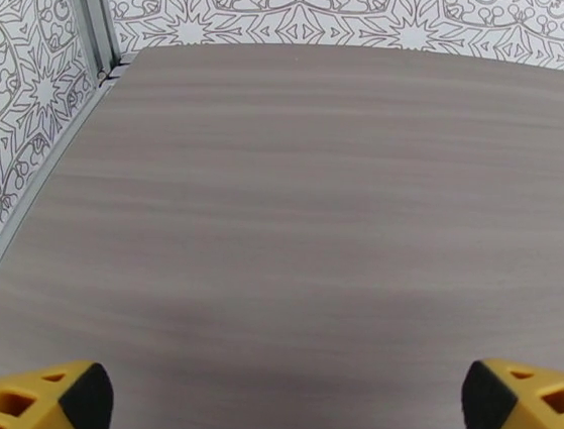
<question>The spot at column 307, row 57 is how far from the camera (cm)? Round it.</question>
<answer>~41 centimeters</answer>
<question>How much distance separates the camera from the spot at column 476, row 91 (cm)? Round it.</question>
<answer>~37 centimeters</answer>
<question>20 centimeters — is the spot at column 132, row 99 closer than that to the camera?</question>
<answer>no</answer>
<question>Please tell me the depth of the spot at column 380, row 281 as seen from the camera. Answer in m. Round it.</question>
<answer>~0.22 meters</answer>
